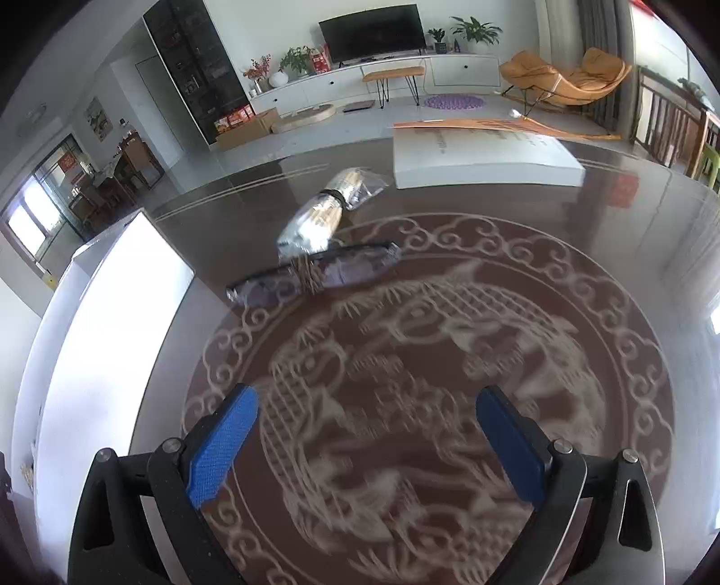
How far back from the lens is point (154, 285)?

About 219 mm.

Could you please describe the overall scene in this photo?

A gripper with blue pads on its two fingers is held over a dark, glossy table decorated with a round pattern of fish and scrolls. A few items rest on the table, including white boxes and a clear plastic package. Behind it is a bright living room with a long white cabinet, plants and some seating.

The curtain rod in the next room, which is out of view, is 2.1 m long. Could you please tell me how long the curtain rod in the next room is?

The curtain rod in the next room is 2.1 m long.

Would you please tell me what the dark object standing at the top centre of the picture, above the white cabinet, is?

It is a flat-screen television.

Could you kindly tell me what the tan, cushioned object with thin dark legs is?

It is a lounge chair.

